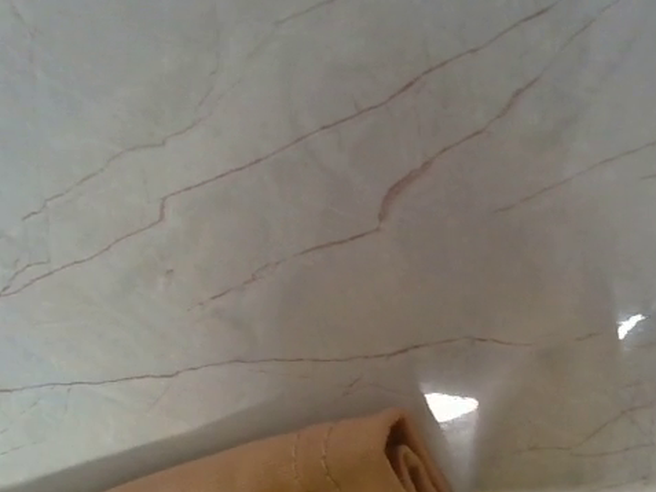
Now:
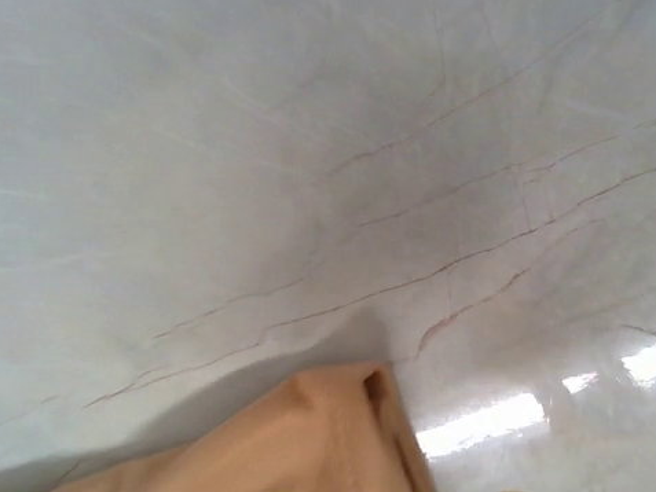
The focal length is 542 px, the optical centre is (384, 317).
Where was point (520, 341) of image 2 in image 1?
[528, 199]
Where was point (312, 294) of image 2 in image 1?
[222, 141]
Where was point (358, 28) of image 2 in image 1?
out of view
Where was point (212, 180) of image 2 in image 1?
out of view
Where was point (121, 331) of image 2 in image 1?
out of view
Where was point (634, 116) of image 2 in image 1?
out of view
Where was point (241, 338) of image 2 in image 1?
[134, 214]
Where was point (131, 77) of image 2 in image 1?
out of view
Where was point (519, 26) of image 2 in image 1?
out of view
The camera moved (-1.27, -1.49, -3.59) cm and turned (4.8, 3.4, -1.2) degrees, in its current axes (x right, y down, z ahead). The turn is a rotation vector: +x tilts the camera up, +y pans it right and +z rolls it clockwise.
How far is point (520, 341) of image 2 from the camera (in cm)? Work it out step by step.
Match in image 1: (528, 199)
Lens distortion: small
Corrected for the turn = (528, 199) rotated by (-4.8, -3.4, 1.2) degrees = (494, 250)
Shift in y = 250 − 341 = -91 px
Pixels from centre = 250 − 317 = -67 px
Depth = (focal length × move down − pixels from centre × move ahead) / shift = (542 × (-1.49) − (-67) × (-3.59)) / (-91) = (-807.58 − 240.53) / (-91) = -1048.11 / (-91) = 11.5 cm
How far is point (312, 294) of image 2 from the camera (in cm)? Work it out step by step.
Match in image 1: (222, 141)
Lens distortion: small
Corrected for the turn = (222, 141) rotated by (-4.8, -3.4, 1.2) degrees = (194, 183)
Shift in x = 194 − 312 = -118 px
Pixels from centre = 194 − 384 = -190 px
Depth = (focal length × move right − pixels from centre × move ahead) / shift = (542 × (-1.27) − (-190) × (-3.59)) / (-118) = (-688.34 − 682.1) / (-118) = -1370.44 / (-118) = 11.6 cm
